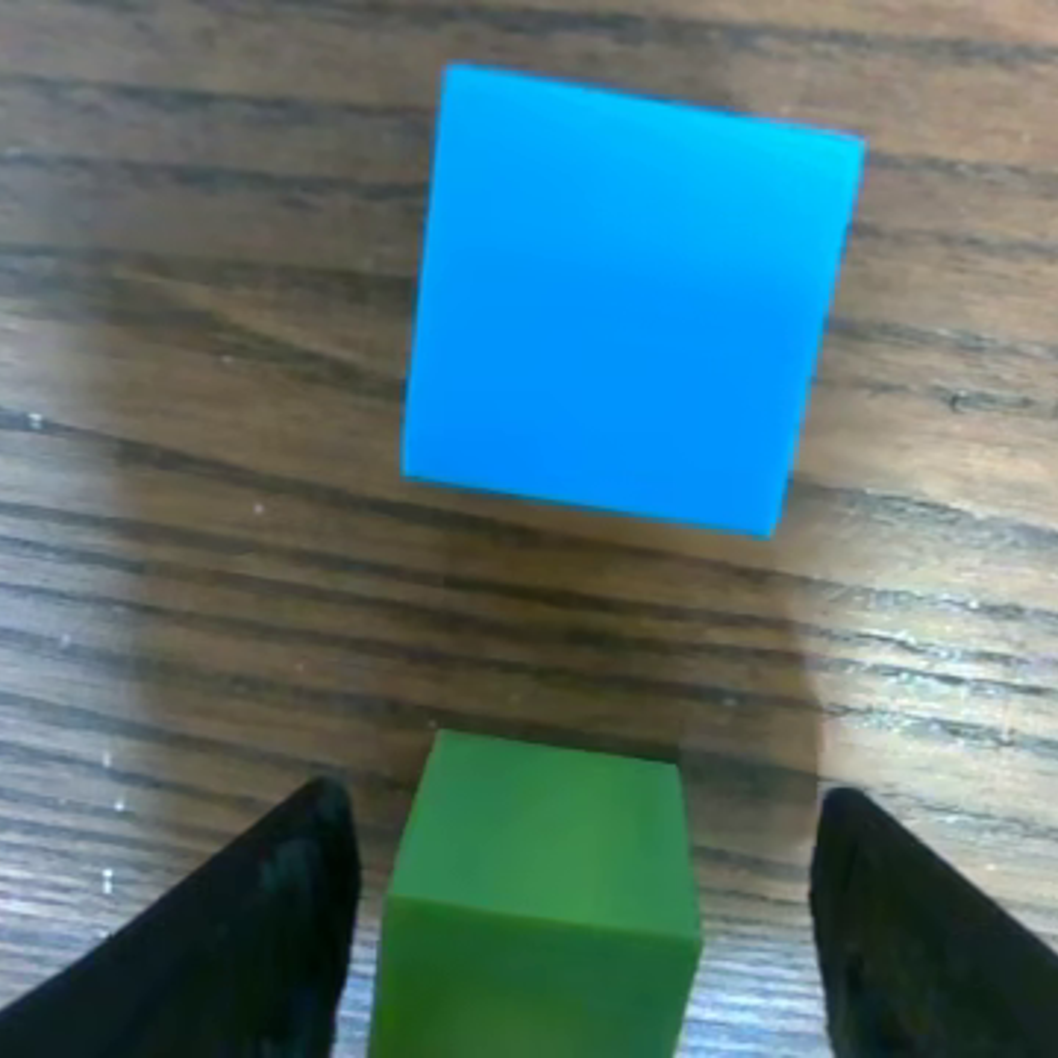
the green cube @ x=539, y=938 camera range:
7.5 centimeters.
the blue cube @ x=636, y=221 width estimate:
2.6 centimeters.
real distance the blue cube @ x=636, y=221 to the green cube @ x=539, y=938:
5.4 centimeters.
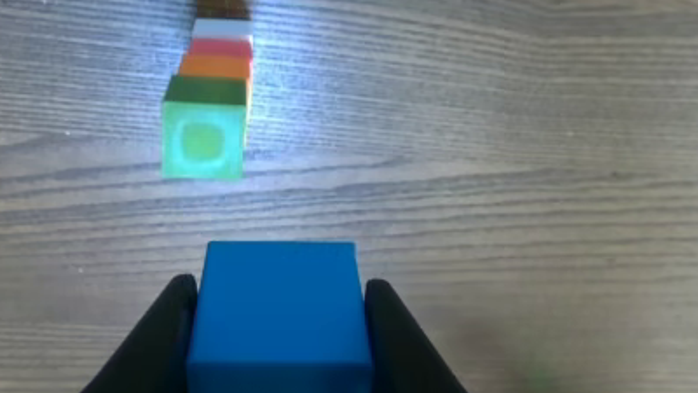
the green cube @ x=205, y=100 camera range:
17.7 centimeters.
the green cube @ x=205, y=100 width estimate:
2.5 centimeters.
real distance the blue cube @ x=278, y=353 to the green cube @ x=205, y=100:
10.8 centimeters.
